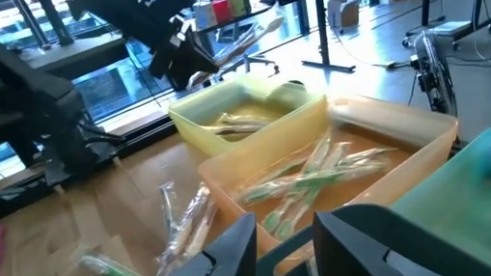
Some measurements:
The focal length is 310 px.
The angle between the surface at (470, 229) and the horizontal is 4 degrees.
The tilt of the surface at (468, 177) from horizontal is 83 degrees.
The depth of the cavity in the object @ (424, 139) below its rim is 0.060 m.
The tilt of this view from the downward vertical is 63 degrees.
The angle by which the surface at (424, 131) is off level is 85 degrees.
